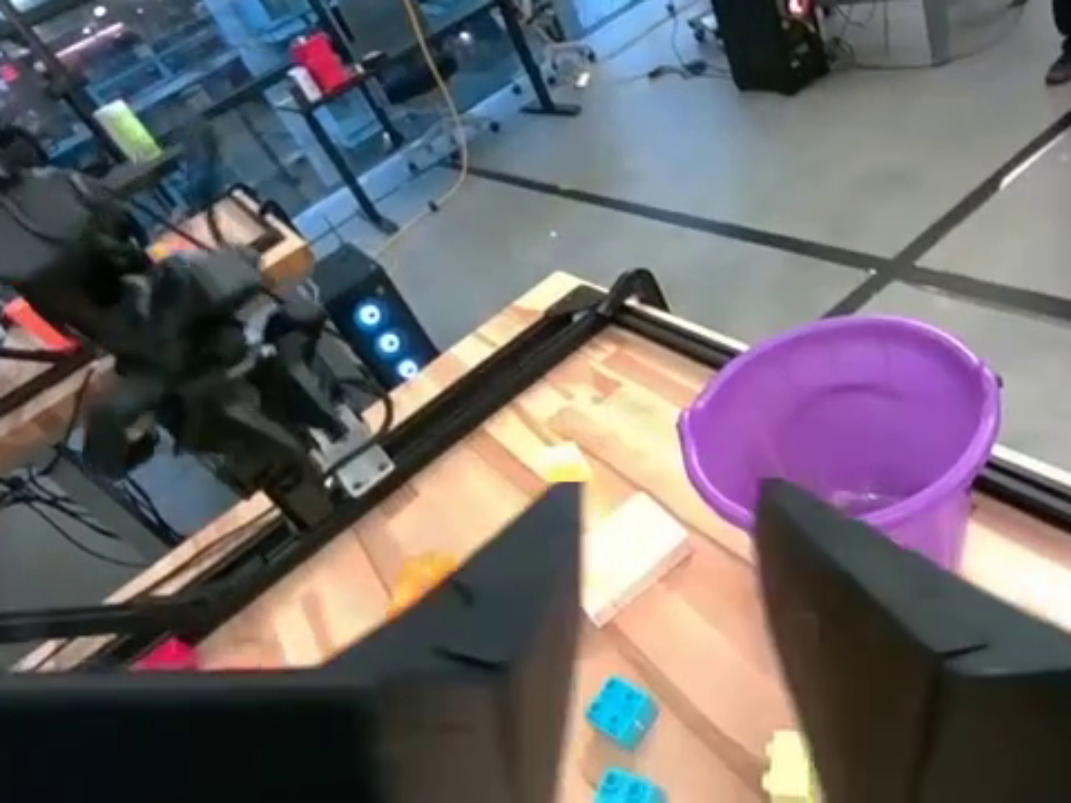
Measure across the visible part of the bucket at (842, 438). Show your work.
Real span: about 16.2 cm
Edge pixels: (692, 400), (988, 454)
Apparent span = sqrt((988 - 692)^2 + (454 - 400)^2) = 301 px
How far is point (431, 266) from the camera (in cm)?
366.0
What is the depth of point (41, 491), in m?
1.539
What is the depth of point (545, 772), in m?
0.078
